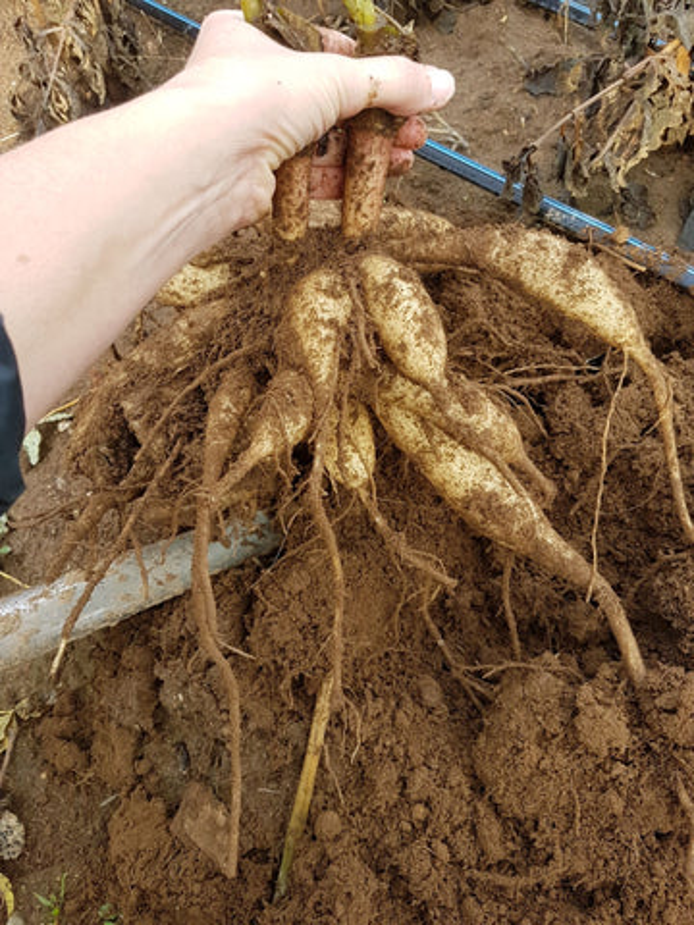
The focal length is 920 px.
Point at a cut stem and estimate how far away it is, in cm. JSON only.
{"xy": [305, 785], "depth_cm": 54.2}
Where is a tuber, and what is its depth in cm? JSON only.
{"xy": [504, 515], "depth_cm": 54.2}
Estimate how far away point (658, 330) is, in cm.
66.0
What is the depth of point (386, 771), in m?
0.536
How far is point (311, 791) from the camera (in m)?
0.543
